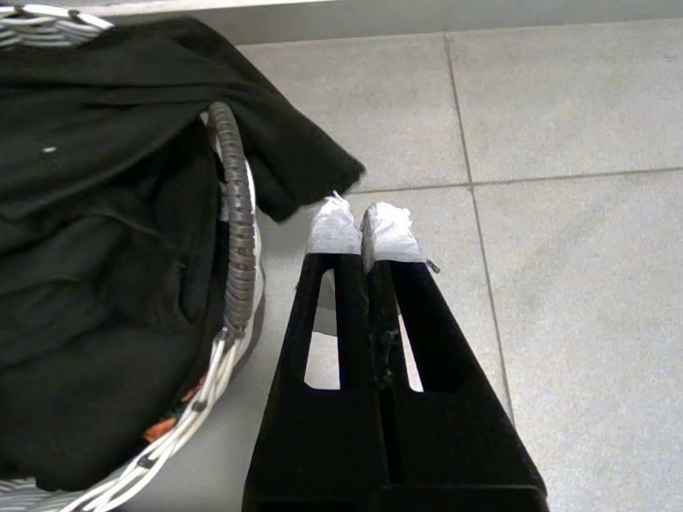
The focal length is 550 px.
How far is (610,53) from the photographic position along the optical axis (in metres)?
0.757

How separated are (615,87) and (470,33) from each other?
0.671 ft

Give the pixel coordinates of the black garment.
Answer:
(1, 231)

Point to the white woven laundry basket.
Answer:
[172,445]

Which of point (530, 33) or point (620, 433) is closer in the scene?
point (620, 433)

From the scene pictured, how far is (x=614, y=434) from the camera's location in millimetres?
622

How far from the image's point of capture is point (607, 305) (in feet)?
2.173

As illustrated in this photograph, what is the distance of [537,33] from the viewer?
2.508ft

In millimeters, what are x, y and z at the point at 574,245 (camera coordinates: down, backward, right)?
(-13, -681, 281)

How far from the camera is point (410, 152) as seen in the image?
2.334 ft

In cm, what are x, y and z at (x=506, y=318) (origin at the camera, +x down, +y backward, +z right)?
(7.2, -65.5, 19.2)

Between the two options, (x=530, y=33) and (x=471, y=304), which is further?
(x=530, y=33)

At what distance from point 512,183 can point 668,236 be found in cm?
19.5

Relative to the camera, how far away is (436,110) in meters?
0.730

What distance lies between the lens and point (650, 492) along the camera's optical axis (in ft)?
1.990

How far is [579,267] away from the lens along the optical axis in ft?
2.211

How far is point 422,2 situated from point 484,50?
11.6 cm

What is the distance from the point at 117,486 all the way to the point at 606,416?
1.753 feet
